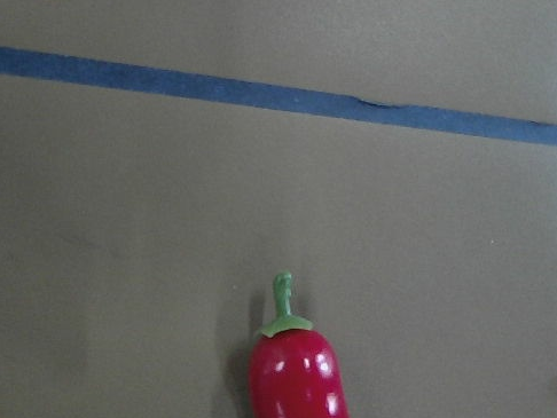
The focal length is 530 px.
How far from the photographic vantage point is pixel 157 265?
0.200m

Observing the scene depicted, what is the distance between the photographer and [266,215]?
0.209m

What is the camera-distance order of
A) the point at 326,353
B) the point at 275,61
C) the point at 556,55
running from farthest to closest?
the point at 556,55 → the point at 275,61 → the point at 326,353

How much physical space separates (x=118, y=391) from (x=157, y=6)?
0.144 metres

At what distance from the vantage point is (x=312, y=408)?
18.0 cm

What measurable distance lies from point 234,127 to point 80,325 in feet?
0.301

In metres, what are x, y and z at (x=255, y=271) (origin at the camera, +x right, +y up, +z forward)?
(-0.009, -0.024, 0.207)

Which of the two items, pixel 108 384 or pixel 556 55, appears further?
pixel 556 55

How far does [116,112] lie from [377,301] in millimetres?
126

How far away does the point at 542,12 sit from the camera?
24.1cm

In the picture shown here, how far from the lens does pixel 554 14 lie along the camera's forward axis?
0.793 feet

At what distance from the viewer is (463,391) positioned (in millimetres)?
225

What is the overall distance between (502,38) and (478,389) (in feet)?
0.507

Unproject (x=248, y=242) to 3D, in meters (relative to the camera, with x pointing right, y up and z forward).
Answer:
(-0.012, -0.013, 0.207)

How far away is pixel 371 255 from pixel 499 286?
60 millimetres

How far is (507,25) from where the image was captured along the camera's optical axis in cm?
23.6

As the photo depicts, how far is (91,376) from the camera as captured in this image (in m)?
0.194

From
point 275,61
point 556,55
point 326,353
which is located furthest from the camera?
point 556,55

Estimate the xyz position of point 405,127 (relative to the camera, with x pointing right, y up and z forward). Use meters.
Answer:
(0.054, 0.034, 0.223)

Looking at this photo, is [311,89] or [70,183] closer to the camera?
[70,183]

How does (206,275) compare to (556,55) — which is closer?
(206,275)

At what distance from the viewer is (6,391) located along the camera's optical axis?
18.7 cm

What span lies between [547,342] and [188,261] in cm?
16.0
